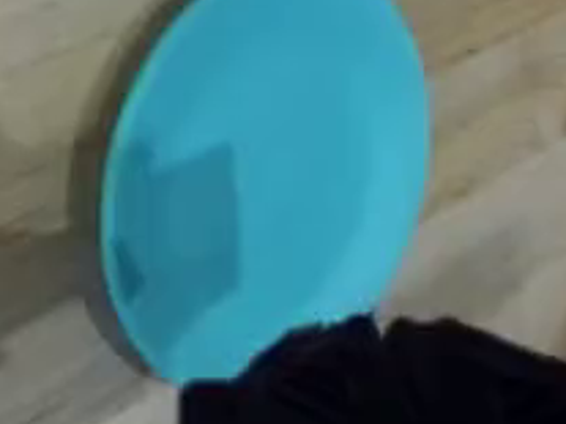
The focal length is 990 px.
[request] What depth does the camera see the point at (313, 206) at?
a. 154.2 centimetres b. 86.7 centimetres c. 27.4 centimetres d. 48.7 centimetres
[reply] c
[request] Could you check which is nearer to the camera, the point at (512, 168) or the point at (304, 231)?
a. the point at (304, 231) b. the point at (512, 168)
[reply] a
[request] Determine whether the point at (553, 113) is positioned farther from the camera than the point at (94, 181).
a. Yes b. No
[reply] a
[request] Find the real distance, not the image one, between the point at (94, 181) and the point at (102, 315).
a. 13.1 centimetres b. 6.6 centimetres c. 3.3 centimetres d. 1.7 centimetres
[reply] c
[request] What is the depth value of the point at (28, 356)?
a. 32.8 centimetres b. 15.0 centimetres c. 22.2 centimetres d. 48.5 centimetres
[reply] c
